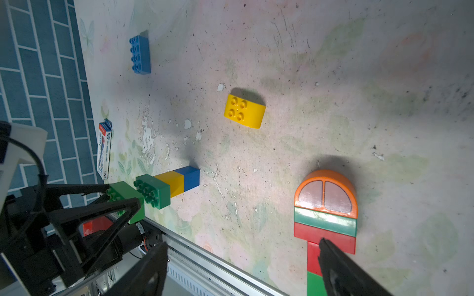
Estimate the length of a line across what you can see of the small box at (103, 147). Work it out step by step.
Real size ≈ 20.9 cm
Edge pixels: (101, 178), (105, 118)
Size in pixels = √((105 − 101)² + (178 − 118)²) = 60 px
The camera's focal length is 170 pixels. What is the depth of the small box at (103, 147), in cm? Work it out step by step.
Distance = focal length × real size / size in pixels = 170 × 20.9 / 60 = 59.2 cm
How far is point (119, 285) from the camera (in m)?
0.065
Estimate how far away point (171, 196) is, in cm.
27.4
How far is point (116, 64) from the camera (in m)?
0.449
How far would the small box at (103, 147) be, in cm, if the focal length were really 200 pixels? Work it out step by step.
Distance = focal length × real size / size in pixels = 200 × 20.9 / 60 = 69.7 cm
